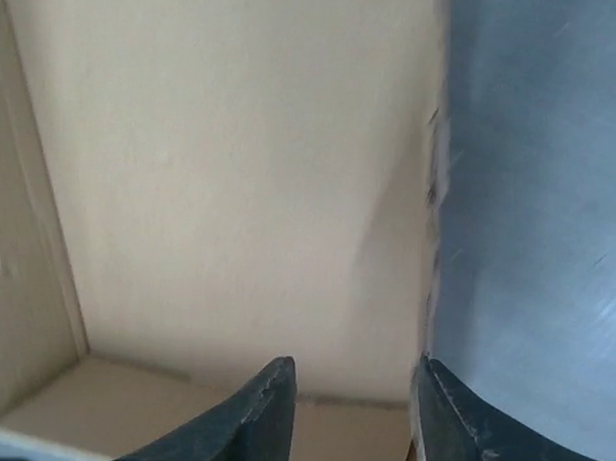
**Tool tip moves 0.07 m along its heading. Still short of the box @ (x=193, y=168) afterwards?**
Yes

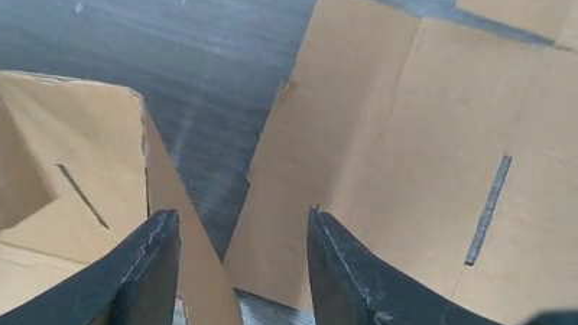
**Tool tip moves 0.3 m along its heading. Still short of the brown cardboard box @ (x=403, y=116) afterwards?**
No

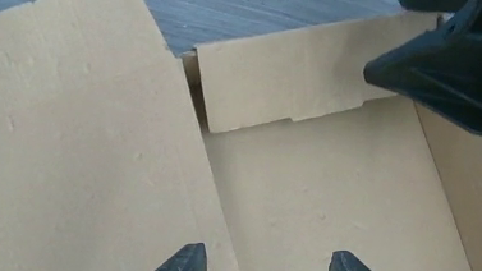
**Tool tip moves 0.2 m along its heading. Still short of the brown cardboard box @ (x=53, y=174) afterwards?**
No

